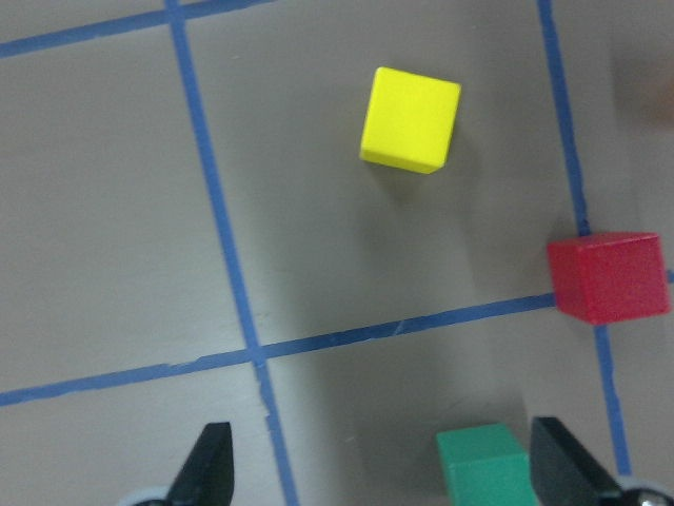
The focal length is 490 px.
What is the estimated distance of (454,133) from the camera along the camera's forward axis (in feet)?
1.093

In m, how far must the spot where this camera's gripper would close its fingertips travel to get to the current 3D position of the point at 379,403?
0.195

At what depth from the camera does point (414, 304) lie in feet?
1.123

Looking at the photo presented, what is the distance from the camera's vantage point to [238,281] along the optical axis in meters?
0.343

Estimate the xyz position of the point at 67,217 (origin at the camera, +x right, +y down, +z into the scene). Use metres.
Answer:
(-0.191, -0.026, 0.342)

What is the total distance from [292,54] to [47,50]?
168 millimetres

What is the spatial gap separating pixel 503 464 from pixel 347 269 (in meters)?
0.158

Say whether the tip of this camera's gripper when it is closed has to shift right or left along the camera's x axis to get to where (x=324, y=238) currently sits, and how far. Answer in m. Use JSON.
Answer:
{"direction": "left", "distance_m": 0.023}

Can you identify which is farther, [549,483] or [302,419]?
[302,419]

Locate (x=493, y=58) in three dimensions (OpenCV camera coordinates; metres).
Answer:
(0.103, -0.132, 0.329)

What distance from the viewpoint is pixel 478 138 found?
33.3 cm

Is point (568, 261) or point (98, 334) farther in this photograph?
point (98, 334)

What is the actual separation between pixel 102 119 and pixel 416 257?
0.237m

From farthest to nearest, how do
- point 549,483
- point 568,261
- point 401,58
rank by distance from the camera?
1. point 401,58
2. point 568,261
3. point 549,483

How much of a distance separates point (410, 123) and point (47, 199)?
0.254 m

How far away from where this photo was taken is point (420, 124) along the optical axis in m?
0.285

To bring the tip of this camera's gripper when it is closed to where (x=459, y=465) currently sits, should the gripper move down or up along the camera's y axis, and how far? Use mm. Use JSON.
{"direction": "down", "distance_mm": 72}

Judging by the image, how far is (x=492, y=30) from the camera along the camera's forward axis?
32.8cm

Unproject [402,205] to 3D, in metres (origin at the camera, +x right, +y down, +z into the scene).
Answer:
(0.044, -0.034, 0.337)

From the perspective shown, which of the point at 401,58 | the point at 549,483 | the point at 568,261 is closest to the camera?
the point at 549,483

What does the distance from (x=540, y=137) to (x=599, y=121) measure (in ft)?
0.135

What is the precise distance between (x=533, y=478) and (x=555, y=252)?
0.211 meters

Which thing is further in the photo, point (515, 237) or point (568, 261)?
point (515, 237)

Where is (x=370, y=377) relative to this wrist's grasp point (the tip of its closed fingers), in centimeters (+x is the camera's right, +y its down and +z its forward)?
(0.9, 3.0, 18.7)

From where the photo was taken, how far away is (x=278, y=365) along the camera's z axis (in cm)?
34.8

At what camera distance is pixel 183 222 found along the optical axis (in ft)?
1.118

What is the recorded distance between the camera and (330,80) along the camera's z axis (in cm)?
33.2
